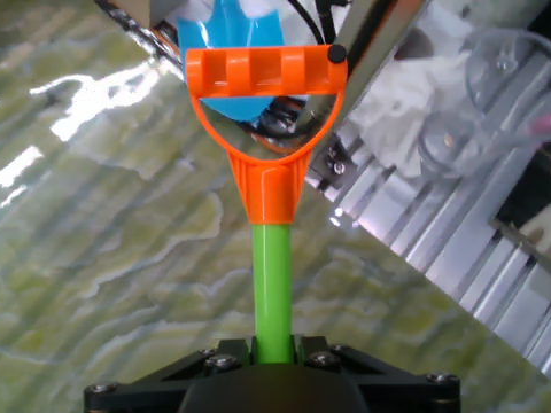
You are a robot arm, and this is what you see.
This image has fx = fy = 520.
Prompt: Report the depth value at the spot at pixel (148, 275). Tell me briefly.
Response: Estimated at 0.443 meters.

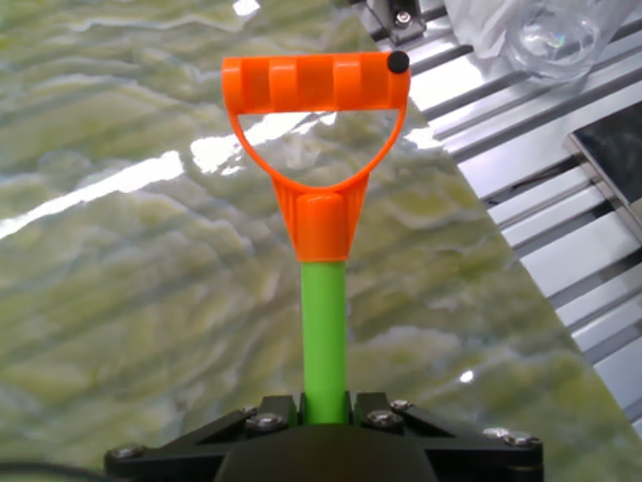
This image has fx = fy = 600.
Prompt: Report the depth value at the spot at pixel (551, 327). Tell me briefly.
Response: Estimated at 0.383 meters.

